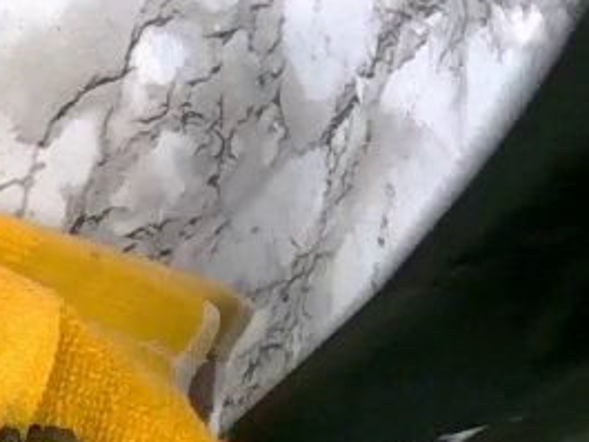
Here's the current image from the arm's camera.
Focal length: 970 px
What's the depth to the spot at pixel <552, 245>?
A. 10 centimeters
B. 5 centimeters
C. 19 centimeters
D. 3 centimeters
C
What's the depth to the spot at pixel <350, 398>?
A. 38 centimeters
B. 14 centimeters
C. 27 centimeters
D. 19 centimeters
D
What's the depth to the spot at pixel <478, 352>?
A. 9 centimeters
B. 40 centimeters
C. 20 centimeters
C
